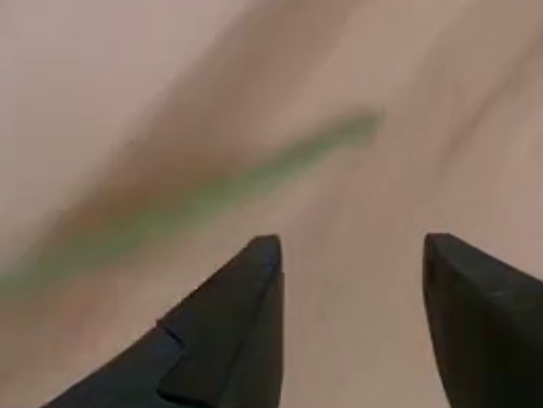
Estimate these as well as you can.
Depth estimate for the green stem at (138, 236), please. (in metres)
0.166 m
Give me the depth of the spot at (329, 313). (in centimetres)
18.6 cm
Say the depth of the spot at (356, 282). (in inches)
7.4 in
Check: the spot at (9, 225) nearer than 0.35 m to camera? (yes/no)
Yes
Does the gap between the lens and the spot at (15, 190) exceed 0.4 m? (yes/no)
No
